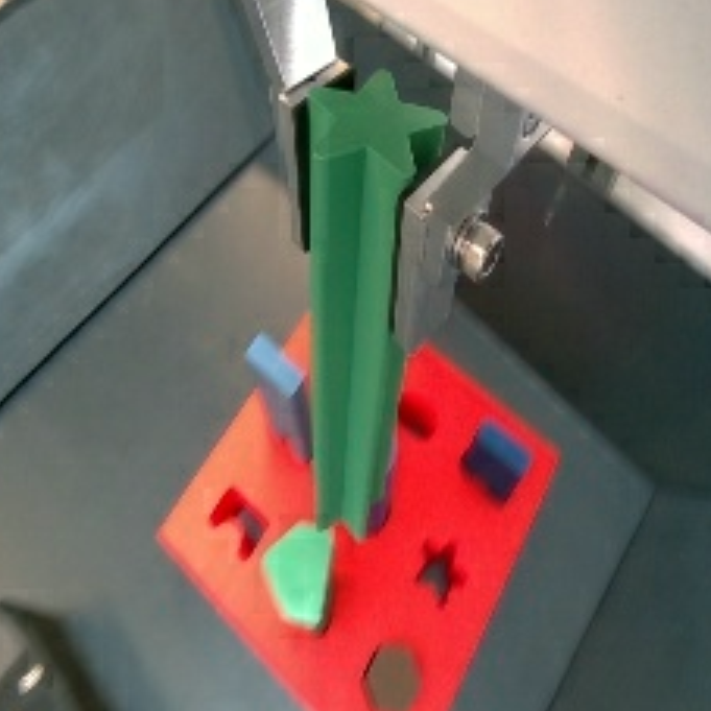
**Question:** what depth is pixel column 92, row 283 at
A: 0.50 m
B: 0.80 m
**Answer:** A

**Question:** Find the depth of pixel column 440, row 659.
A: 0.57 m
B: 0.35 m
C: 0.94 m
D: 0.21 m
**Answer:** B

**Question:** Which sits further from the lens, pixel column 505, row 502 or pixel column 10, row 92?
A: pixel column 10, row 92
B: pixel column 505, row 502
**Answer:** A

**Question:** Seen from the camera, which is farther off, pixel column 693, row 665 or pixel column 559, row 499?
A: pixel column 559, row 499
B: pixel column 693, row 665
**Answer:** A

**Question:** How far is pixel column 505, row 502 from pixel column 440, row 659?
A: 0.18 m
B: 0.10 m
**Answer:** B

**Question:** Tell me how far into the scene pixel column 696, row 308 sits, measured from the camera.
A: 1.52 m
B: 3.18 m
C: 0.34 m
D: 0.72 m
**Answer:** C

